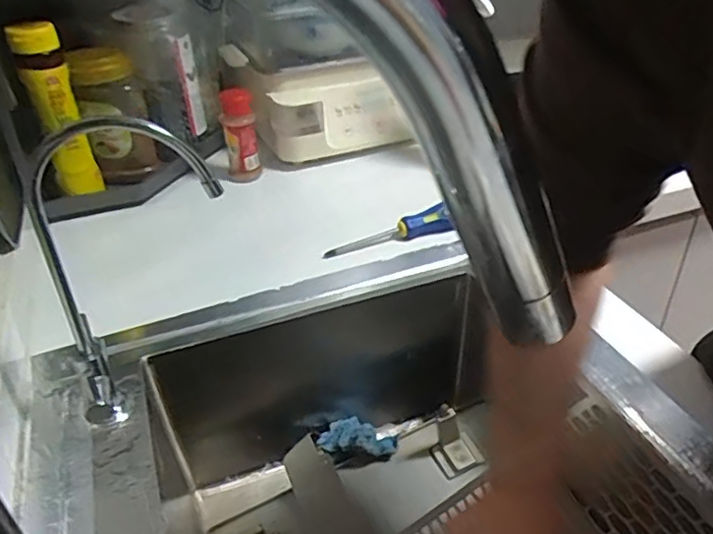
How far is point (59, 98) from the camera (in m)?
0.71
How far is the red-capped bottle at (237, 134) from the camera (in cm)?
85.3
